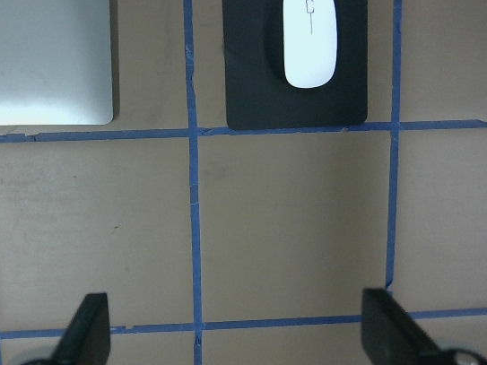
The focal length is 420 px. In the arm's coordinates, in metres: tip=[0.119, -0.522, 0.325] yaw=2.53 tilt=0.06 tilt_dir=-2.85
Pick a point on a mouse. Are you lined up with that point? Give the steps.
Mouse: pixel (308, 6)
Spot straight below the gripper: (202, 181)
Error right in the picture: about 0.118 m
Error up in the picture: about 0.190 m
Picture right, in the arm's axes = (cos(yaw), sin(yaw)) = (cos(2.53), sin(2.53)) = (-0.819, 0.574)
Picture up, in the arm's axes = (-sin(yaw), cos(yaw)) = (-0.574, -0.819)
Move = error right * picture right + error up * picture up = 0.118 * (-0.819, 0.574) + 0.190 * (-0.574, -0.819) = (-0.206, -0.088) m
New position = tip + move = (0.119, -0.522) + (-0.206, -0.088) = (-0.087, -0.610) m
Distance to move = sqrt((-0.206)^2 + (-0.088)^2) = 0.224 m
Lined up (within 0.02 m)? 0.224 >= 0.02, so no
